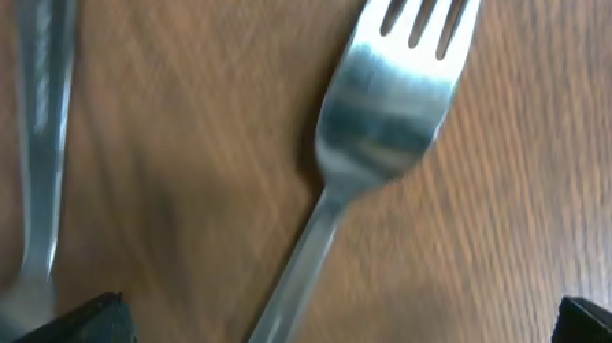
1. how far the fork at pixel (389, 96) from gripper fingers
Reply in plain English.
I'd put it at 5.2 cm.
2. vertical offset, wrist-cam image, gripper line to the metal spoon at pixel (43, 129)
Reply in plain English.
Just 2.9 cm up.
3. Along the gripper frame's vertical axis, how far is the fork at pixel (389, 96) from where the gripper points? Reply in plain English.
Move the gripper 3.9 cm up.
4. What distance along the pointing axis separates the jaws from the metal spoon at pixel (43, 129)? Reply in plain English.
3.5 cm or so.
